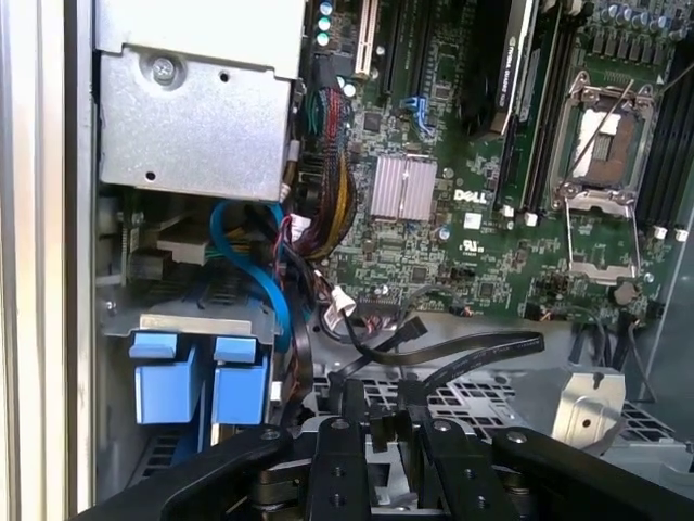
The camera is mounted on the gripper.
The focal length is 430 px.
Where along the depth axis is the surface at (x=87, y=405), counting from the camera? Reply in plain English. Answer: Looking through the camera, the surface at (x=87, y=405) is about 6.3 in away.
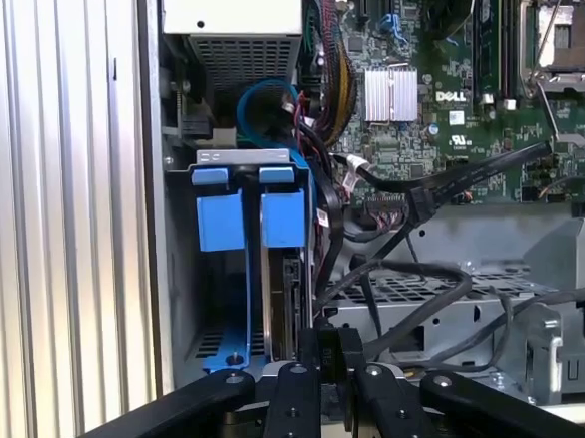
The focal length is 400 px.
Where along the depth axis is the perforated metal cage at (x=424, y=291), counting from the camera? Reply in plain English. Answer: Looking through the camera, the perforated metal cage at (x=424, y=291) is about 11.3 in away.
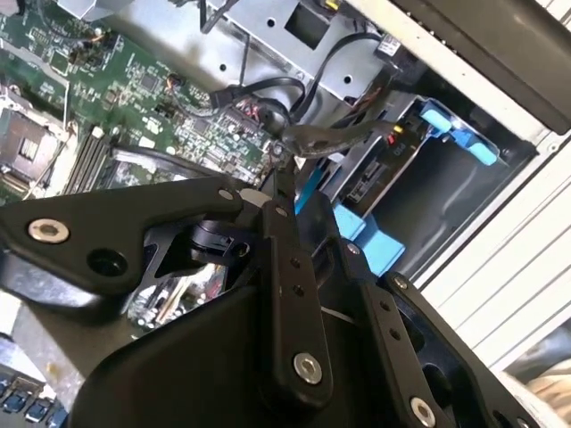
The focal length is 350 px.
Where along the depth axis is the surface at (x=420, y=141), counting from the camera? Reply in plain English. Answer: Looking through the camera, the surface at (x=420, y=141) is about 7.8 in away.
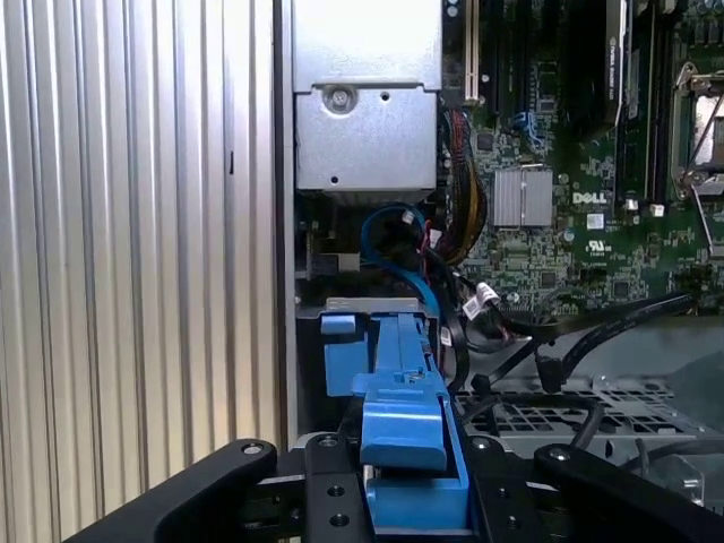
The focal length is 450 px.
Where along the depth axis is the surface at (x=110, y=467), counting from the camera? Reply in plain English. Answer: Looking through the camera, the surface at (x=110, y=467) is about 15.0 in away.
